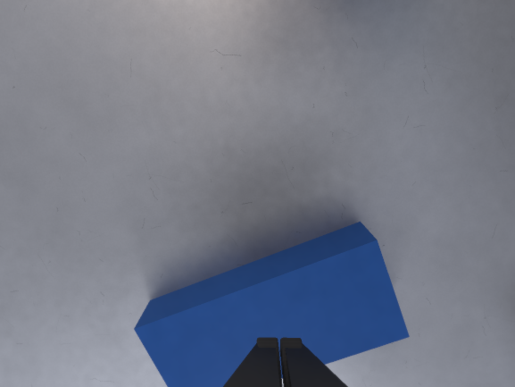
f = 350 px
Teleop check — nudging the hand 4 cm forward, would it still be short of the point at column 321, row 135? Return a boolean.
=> true
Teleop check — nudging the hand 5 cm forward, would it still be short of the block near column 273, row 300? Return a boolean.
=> false
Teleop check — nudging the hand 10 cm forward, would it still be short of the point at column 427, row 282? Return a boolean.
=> false
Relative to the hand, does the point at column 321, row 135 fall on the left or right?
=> right
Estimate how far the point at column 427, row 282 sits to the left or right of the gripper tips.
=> right: 9.0 cm
